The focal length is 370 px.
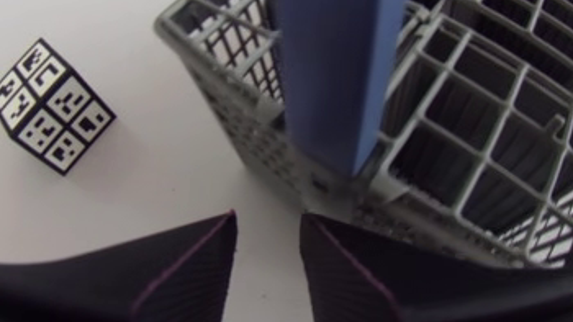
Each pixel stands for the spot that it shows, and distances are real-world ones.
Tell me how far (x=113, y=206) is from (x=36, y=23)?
261 mm

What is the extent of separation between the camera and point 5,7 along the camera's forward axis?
0.35m

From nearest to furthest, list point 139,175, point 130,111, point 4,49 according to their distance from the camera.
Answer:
point 139,175 < point 130,111 < point 4,49

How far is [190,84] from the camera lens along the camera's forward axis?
249 mm

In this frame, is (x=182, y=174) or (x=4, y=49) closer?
(x=182, y=174)

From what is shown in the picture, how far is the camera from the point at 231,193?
8.35 inches

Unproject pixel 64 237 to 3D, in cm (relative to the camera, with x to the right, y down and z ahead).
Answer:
(-14.6, 5.4, 21.2)

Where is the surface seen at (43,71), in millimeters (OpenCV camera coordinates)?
(-155, -55, 196)

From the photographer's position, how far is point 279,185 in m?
0.19

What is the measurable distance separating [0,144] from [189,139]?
187mm

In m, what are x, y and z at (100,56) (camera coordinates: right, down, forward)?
(-0.157, -0.086, 0.277)

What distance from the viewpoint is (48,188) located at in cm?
22.9

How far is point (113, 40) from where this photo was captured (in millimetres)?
283

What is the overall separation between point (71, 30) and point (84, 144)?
0.15m

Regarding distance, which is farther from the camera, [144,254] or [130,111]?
[130,111]

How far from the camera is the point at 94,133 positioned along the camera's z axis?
23.4cm

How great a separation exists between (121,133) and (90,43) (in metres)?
0.11

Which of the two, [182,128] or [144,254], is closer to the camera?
[144,254]

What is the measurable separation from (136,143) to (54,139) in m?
0.06

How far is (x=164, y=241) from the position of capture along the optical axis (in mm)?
75

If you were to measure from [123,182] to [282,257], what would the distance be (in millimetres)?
113

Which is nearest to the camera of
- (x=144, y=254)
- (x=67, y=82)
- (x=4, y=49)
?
(x=144, y=254)

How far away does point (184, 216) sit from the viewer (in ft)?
0.69
